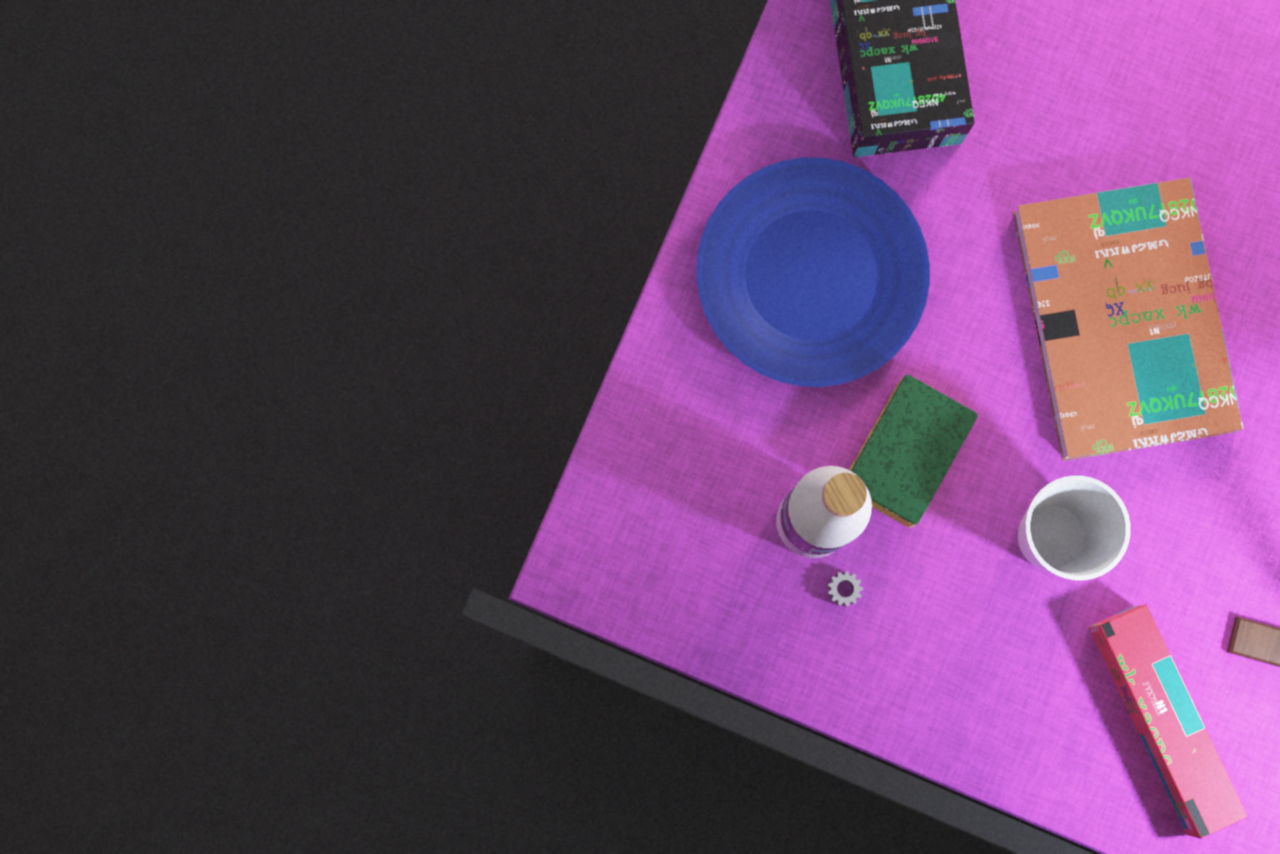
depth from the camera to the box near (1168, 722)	154 centimeters
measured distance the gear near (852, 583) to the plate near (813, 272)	26 centimeters
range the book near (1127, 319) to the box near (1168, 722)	33 centimeters
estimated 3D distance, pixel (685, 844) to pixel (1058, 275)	112 centimeters
